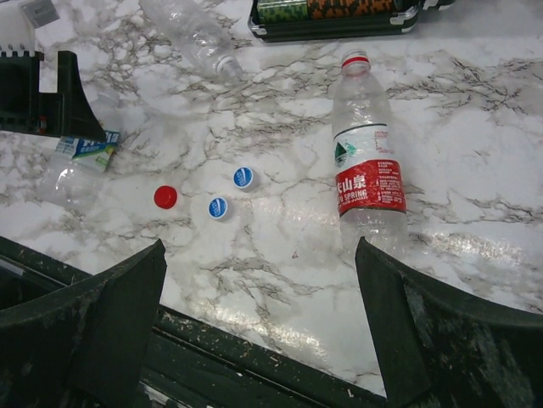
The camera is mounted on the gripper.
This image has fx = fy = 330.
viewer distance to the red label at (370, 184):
31 cm.
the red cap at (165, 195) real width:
3 cm.
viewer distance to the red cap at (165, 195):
46 cm.
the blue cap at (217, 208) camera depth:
42 cm.
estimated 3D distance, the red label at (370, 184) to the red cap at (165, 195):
28 cm.
